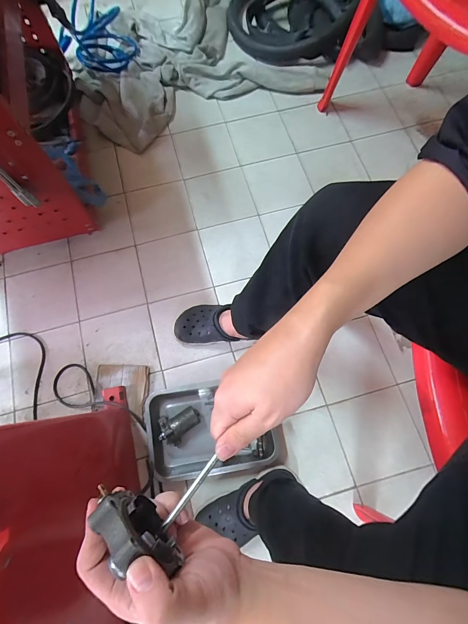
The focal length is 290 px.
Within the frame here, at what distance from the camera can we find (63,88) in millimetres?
943

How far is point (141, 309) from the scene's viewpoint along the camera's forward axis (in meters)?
0.832

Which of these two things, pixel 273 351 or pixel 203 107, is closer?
pixel 273 351

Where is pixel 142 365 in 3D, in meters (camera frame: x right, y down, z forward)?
(-0.260, 0.151, 0.787)

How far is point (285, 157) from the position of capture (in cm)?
101.7

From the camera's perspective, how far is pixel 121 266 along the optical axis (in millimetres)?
869

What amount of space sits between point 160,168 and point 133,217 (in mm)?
210

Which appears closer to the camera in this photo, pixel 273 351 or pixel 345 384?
pixel 273 351

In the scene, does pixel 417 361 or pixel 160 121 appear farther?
pixel 160 121

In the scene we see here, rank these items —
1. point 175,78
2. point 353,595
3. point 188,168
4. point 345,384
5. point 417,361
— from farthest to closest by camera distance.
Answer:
point 175,78 → point 188,168 → point 345,384 → point 417,361 → point 353,595

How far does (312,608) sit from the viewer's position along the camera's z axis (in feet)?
0.656

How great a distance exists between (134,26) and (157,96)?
1.406 feet

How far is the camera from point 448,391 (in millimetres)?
410

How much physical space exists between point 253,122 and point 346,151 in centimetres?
35.5

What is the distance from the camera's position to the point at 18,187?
0.571m

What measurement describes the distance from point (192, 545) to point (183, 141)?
1.122 metres

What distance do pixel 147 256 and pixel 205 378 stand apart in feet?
1.358

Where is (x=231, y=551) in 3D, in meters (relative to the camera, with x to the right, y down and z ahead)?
(-0.003, 0.189, 0.224)

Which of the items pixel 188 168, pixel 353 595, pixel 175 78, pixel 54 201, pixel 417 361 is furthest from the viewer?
pixel 175 78

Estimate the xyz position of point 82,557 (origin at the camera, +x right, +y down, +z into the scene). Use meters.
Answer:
(-0.103, 0.166, 0.186)

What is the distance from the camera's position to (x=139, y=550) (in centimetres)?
16.3

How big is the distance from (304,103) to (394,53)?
1.437ft

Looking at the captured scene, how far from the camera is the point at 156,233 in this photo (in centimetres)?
89.9
